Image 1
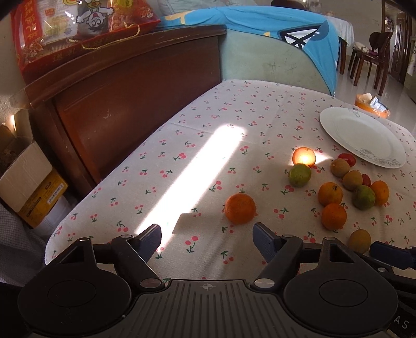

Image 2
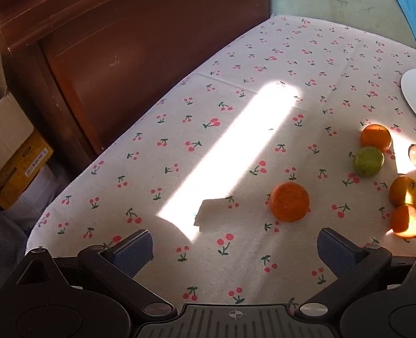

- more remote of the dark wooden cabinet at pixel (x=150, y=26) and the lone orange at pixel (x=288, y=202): The dark wooden cabinet
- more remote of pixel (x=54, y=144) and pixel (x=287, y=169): Pixel (x=54, y=144)
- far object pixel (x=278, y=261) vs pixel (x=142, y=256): Pixel (x=278, y=261)
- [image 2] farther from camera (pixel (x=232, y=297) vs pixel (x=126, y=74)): Pixel (x=126, y=74)
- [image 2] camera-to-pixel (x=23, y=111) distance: 0.300 meters
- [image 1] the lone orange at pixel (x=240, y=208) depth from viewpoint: 0.186 meters
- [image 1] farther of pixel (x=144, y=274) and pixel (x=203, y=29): Pixel (x=203, y=29)
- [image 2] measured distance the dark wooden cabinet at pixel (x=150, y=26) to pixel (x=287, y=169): 0.217 meters
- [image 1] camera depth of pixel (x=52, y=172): 0.301 meters
